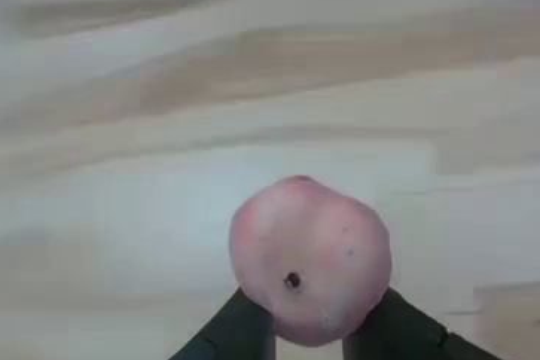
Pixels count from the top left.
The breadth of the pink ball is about 2.7 centimeters.
